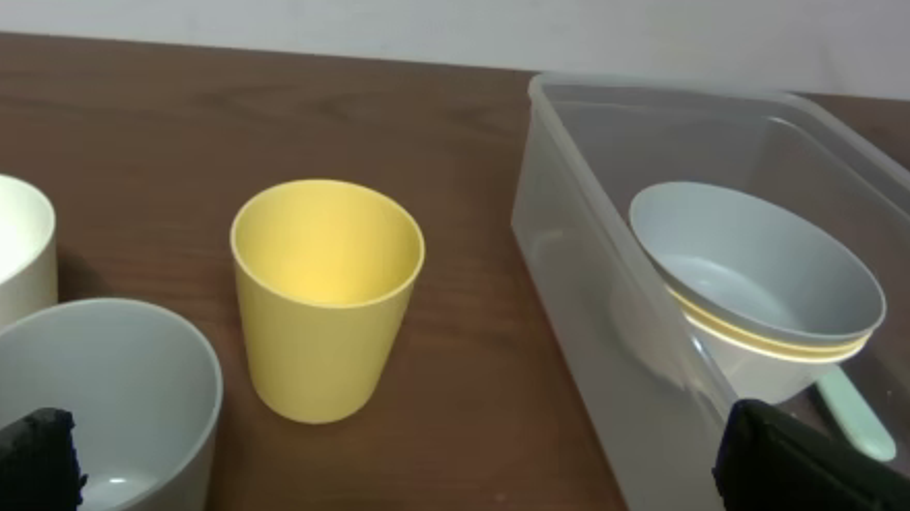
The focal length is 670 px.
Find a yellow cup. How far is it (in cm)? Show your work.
Location: (327, 243)
Endpoints: (327, 181), (327, 421)
Size in the image = 421 - 181 = 240 px
True size: about 10.2 cm
Distance = focal length * true size / size in the image = 670 * 10.2 / 240 = 28.5 cm
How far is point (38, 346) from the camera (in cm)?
21.4
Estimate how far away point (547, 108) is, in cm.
34.7
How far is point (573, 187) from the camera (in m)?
0.301
